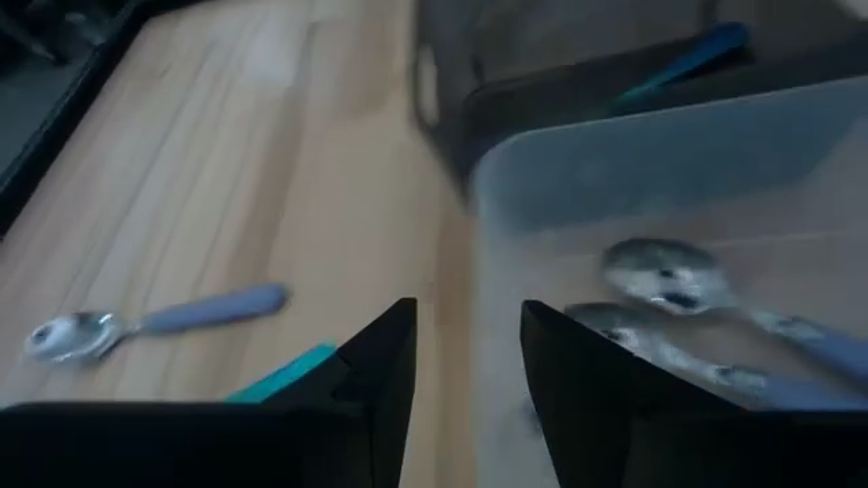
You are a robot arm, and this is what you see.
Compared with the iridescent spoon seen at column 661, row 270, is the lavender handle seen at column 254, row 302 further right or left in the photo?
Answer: Left
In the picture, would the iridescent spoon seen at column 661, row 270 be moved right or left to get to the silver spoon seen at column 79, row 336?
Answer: Left
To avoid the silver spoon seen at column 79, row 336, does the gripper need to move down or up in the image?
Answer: Up
